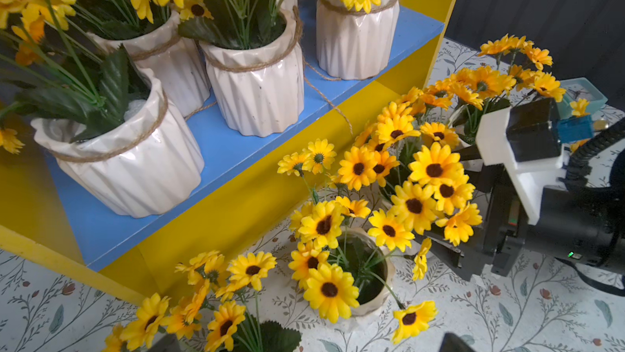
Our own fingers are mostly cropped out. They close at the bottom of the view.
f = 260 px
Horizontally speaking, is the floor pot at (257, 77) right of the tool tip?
no
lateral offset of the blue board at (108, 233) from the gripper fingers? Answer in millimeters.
left by 165 mm
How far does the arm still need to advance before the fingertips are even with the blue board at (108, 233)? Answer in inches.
~4.7 in
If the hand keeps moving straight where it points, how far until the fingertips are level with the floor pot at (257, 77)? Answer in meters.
~0.176 m
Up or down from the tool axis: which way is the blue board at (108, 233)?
down
